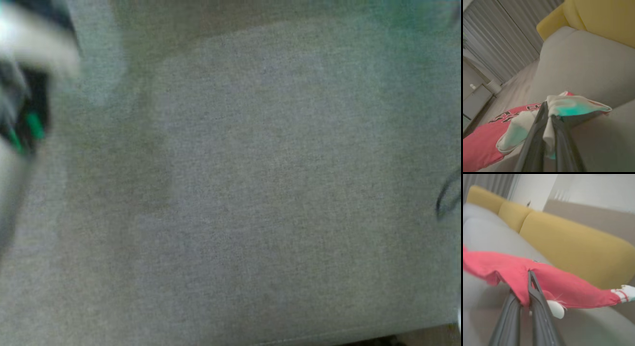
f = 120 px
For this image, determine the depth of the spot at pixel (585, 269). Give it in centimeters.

around 74.0 cm

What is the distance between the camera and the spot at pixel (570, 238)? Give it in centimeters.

around 86.8 cm

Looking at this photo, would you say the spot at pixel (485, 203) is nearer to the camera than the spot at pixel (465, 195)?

yes

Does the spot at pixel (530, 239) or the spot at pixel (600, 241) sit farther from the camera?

the spot at pixel (530, 239)

